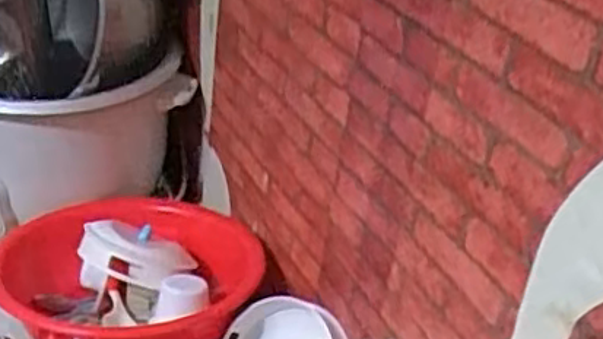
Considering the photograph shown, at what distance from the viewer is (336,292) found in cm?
98.1

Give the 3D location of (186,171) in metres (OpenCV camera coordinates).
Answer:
(-0.199, 0.003, 1.427)

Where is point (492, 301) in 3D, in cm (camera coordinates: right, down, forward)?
(16.0, 11.2, 72.4)

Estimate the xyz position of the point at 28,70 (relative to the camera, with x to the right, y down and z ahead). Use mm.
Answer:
(-394, -144, 1174)

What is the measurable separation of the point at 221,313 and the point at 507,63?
477mm

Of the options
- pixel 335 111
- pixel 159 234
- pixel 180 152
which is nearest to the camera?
pixel 335 111

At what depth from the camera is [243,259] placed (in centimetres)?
116.9

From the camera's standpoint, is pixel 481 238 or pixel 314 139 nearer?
pixel 481 238

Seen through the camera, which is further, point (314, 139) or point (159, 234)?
point (159, 234)

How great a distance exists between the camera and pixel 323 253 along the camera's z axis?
998 mm

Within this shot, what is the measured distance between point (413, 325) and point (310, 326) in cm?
19.9

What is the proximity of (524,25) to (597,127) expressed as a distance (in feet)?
0.344

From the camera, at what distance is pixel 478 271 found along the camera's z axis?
73.7 cm

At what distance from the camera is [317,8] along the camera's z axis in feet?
3.179

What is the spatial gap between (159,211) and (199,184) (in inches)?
8.83

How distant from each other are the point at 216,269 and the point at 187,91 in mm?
288

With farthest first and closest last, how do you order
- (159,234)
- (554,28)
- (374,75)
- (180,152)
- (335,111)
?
(180,152) → (159,234) → (335,111) → (374,75) → (554,28)

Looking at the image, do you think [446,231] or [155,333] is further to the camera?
[155,333]

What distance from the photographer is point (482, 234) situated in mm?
737

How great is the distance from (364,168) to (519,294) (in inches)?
10.20

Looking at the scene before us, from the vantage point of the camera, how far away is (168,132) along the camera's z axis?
4.352ft

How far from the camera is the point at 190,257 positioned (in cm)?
113.2

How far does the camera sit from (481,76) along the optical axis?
2.339 feet
